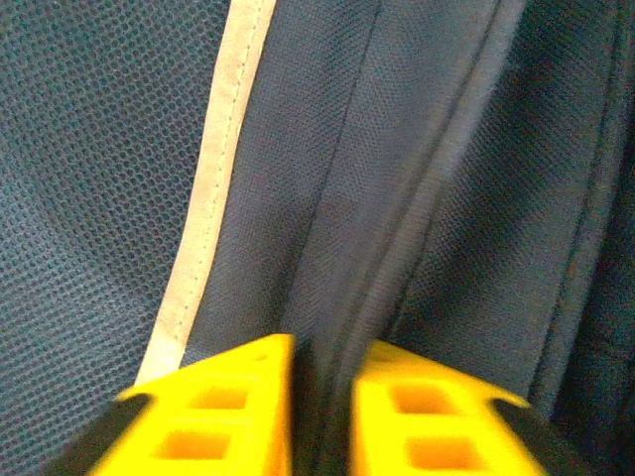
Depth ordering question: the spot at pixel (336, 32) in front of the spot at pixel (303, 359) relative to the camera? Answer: No.
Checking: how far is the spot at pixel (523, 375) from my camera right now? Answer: It's 0.090 m away.
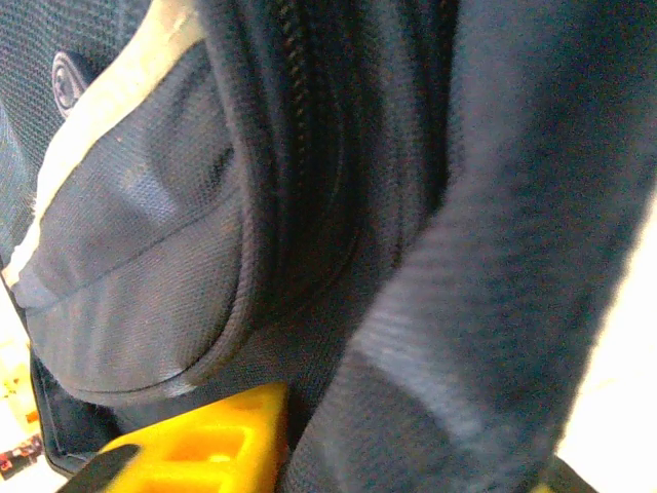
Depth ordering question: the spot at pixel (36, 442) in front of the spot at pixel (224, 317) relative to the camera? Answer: No.
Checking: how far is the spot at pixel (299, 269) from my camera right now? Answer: It's 0.082 m away.
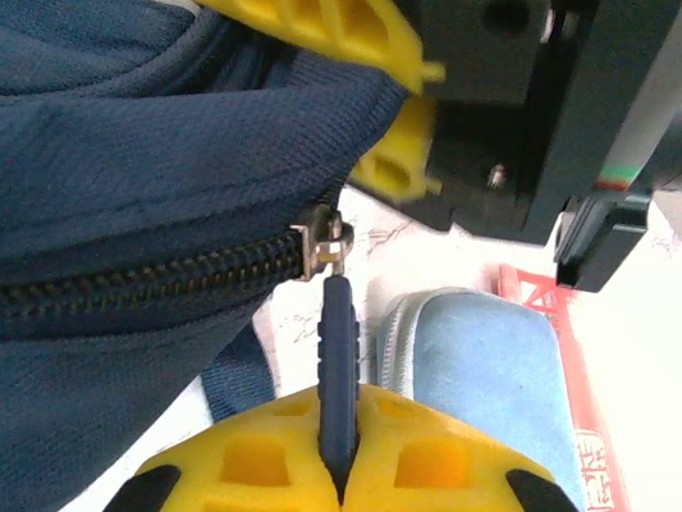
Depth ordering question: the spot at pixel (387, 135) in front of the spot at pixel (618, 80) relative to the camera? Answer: No.
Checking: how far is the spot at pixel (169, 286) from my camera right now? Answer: It's 0.067 m away.
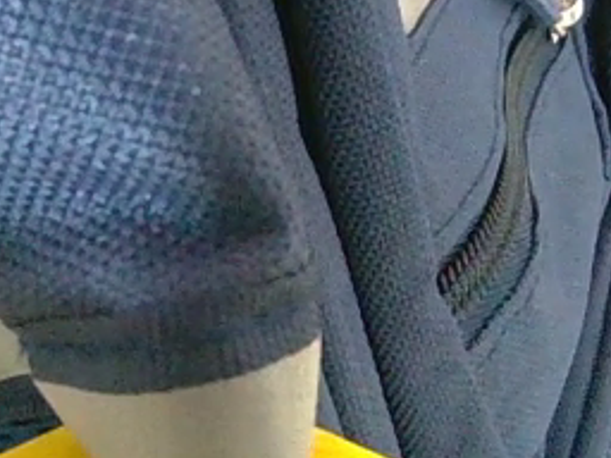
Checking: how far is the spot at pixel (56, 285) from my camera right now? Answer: It's 0.057 m away.
